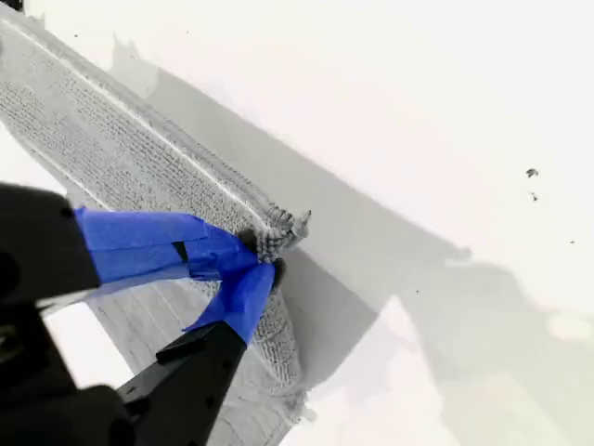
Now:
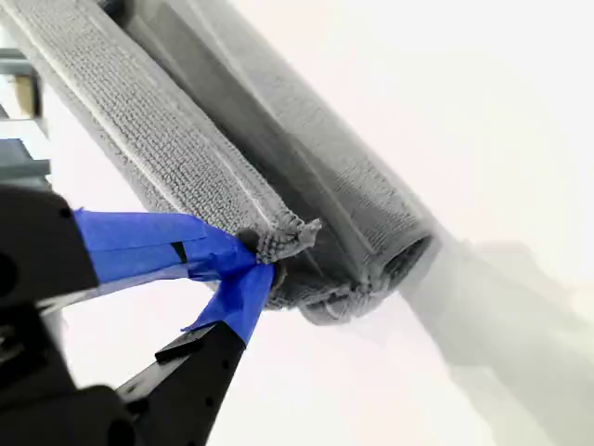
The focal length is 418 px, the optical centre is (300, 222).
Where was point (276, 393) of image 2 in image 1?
out of view
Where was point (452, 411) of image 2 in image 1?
out of view
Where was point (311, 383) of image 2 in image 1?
out of view
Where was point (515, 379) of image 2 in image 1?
out of view
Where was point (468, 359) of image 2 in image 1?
out of view
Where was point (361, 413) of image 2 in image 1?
out of view
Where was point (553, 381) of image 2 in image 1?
out of view
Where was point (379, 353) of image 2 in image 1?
out of view
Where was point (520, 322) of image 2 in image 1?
out of view
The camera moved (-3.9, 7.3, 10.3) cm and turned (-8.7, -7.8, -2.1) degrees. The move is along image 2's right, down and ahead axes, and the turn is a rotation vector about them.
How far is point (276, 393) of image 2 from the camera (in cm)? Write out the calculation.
Same point in image 1: out of view, so can't triangulate
Estimated depth ≈ 28.4 cm
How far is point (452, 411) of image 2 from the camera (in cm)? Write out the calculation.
Same point in image 1: out of view, so can't triangulate
Estimated depth ≈ 18.9 cm
